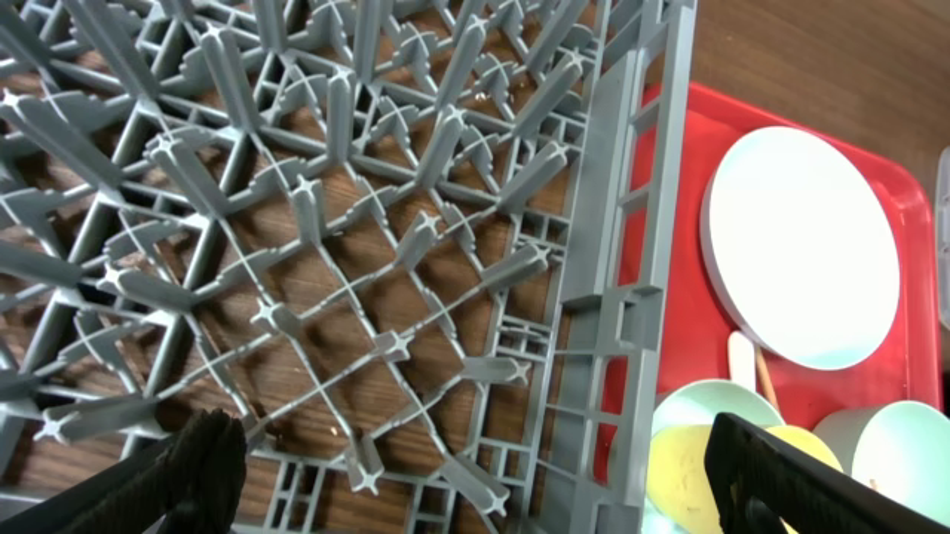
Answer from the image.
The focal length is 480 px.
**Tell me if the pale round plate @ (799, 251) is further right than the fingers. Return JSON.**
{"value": true}

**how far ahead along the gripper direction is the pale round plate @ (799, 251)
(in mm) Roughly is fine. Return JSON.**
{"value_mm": 272}

